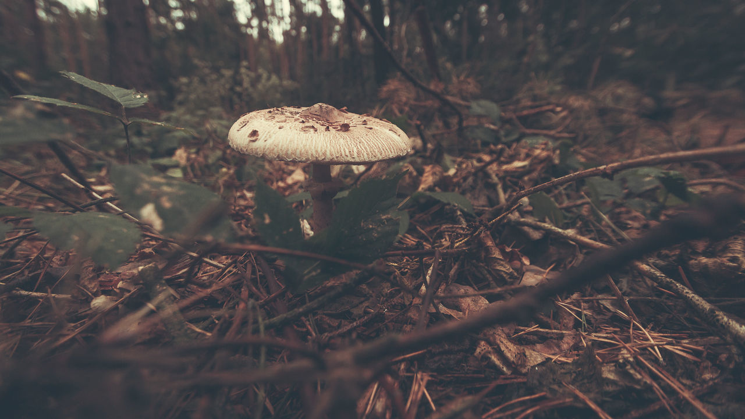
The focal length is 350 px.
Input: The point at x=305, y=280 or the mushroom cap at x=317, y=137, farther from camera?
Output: The mushroom cap at x=317, y=137.
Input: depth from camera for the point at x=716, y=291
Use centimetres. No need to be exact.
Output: 27 cm.
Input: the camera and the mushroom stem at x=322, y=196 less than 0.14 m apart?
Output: No.
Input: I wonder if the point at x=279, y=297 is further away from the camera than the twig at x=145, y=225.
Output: No.
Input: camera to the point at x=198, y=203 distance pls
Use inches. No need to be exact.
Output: 7 in.
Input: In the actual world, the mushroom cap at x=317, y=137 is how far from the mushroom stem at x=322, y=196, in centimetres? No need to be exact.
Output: 8 cm.
